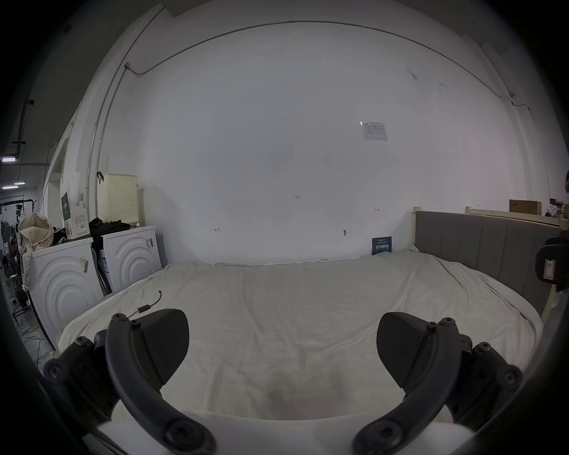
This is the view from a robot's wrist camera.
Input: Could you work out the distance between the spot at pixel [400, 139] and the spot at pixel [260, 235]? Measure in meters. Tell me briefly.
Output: About 1.40 meters, straight-line.
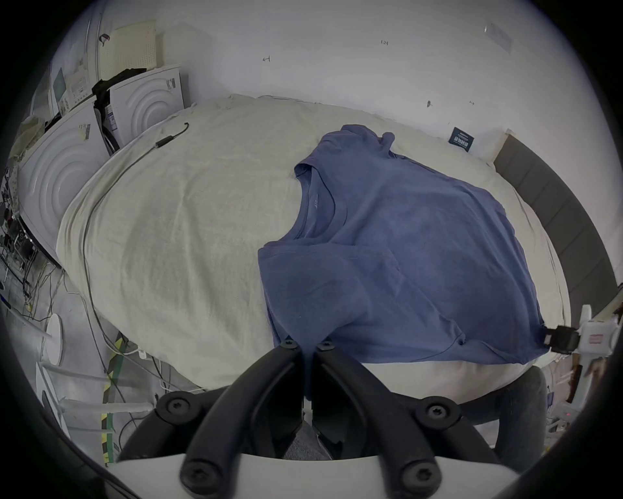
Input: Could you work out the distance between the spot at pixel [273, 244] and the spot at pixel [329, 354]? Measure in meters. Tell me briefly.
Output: About 0.16 meters, straight-line.
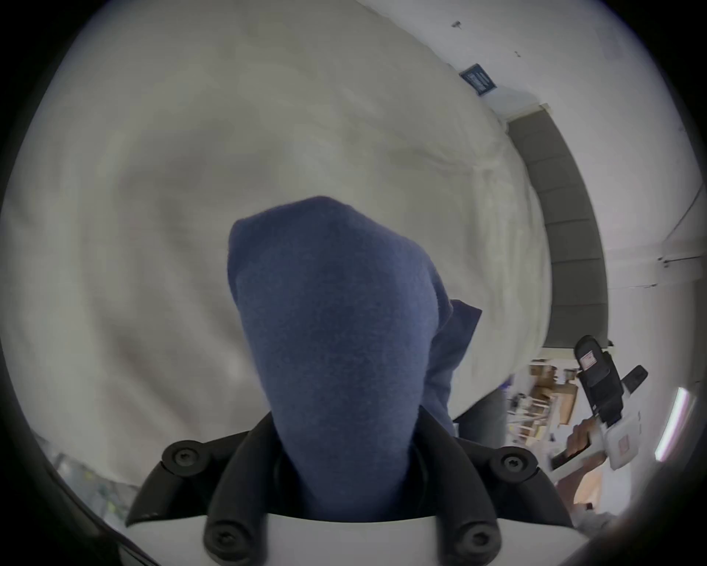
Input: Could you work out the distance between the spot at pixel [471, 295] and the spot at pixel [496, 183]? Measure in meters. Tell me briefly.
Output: About 0.30 meters, straight-line.
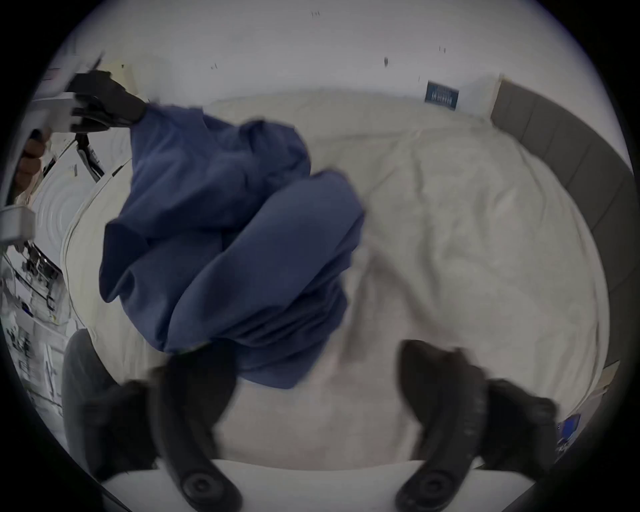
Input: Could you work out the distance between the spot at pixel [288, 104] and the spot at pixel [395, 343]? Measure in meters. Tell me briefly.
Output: About 0.58 meters, straight-line.
